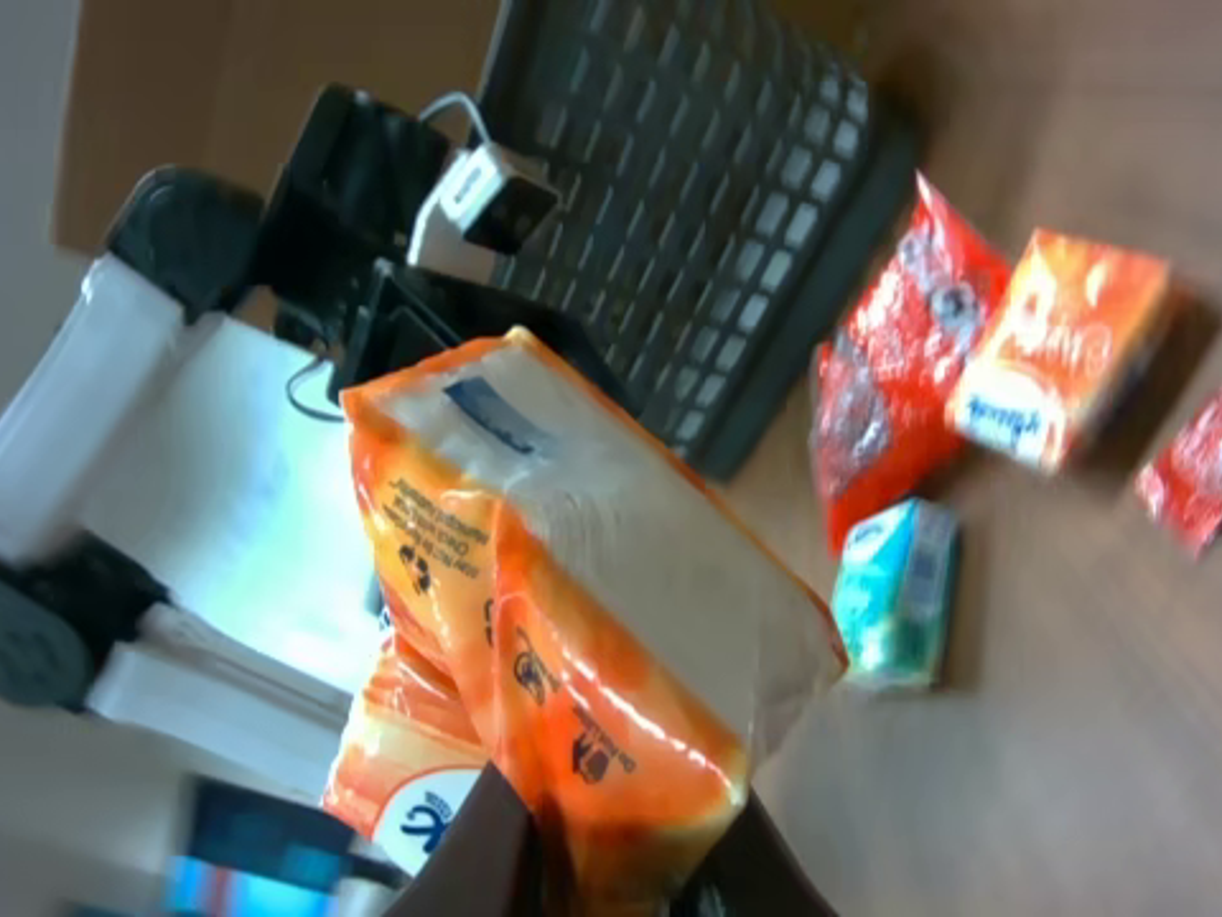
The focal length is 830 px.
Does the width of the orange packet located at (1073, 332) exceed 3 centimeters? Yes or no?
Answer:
yes
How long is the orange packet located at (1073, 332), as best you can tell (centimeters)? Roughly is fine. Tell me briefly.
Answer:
Approximately 8 centimeters.
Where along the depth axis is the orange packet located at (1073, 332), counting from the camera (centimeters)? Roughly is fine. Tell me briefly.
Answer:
28 centimeters.
